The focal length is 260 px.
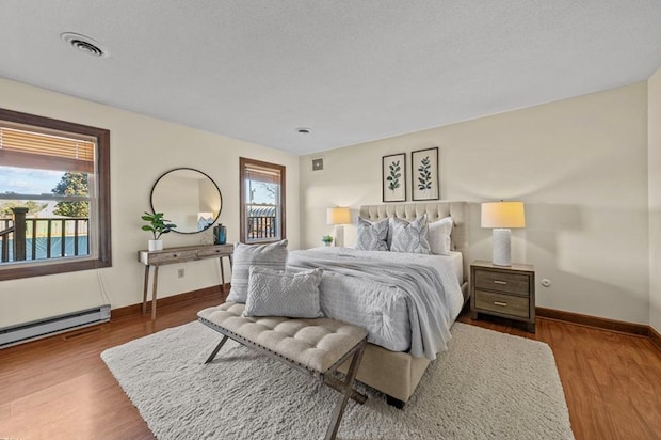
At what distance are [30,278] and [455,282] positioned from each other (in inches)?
169

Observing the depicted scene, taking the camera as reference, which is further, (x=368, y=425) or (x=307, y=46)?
(x=307, y=46)

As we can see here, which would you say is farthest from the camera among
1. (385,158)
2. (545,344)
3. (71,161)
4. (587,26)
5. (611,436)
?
(385,158)

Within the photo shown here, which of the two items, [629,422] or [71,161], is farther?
[71,161]

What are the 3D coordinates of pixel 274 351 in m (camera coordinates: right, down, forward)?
(-0.32, 0.77, 1.52)

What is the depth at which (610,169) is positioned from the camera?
263 centimetres

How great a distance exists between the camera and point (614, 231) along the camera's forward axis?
2621 mm

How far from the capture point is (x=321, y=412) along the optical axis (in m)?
1.58

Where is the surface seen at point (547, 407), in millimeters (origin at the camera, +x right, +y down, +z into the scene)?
(1338, 1152, 1590)

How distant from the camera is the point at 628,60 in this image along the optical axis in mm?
2131

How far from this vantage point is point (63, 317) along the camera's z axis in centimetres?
272

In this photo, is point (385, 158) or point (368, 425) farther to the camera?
point (385, 158)

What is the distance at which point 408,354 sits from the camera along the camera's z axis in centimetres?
160

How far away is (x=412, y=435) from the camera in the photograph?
4.64 feet

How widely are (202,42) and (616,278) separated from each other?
4336 mm

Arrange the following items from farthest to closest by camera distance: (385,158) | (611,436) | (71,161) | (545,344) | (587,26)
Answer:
(385,158) → (71,161) → (545,344) → (587,26) → (611,436)

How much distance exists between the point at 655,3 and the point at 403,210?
2.77 m

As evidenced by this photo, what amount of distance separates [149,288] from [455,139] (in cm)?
455

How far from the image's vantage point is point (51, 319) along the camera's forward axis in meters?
2.67

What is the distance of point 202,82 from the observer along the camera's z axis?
8.20 feet

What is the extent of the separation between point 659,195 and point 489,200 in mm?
1357

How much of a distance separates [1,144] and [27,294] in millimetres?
1464

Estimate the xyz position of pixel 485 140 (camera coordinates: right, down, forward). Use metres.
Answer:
(2.01, -1.02, 3.34)
